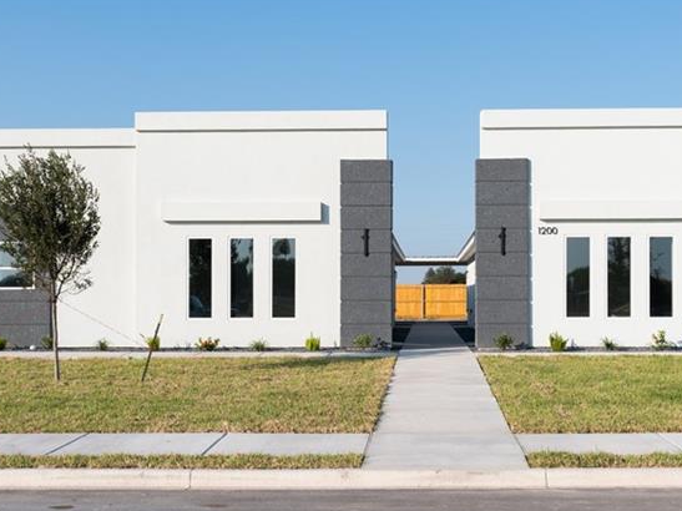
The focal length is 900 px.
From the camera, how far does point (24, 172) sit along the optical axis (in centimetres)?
1755

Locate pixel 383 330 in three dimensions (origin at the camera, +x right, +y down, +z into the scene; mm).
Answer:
(1105, 1955, 23406)

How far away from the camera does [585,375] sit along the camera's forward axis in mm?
16741

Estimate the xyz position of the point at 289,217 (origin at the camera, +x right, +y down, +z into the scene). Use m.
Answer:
(-1.28, -0.97, 23.82)

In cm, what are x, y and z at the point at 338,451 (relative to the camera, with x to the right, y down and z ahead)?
(-2, 223, 1027)

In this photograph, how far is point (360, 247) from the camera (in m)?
23.6

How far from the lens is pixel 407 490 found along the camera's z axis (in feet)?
29.5

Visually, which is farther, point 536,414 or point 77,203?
point 77,203

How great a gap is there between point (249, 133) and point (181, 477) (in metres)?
15.9

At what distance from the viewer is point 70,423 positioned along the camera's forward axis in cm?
1253

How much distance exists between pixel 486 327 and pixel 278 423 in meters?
11.8

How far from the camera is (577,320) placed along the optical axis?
74.6ft

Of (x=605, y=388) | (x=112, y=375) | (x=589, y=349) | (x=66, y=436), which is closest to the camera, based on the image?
(x=66, y=436)

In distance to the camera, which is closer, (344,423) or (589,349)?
(344,423)

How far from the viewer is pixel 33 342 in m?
25.3

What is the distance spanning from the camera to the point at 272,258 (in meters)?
24.1

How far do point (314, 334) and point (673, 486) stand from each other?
1557 centimetres

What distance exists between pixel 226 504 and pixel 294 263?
15.6m

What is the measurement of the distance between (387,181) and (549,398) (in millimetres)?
10758

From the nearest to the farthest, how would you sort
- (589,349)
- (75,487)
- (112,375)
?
1. (75,487)
2. (112,375)
3. (589,349)

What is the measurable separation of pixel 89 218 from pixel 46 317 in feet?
27.2

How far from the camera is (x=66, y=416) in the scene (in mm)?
13029

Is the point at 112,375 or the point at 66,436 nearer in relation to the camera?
the point at 66,436
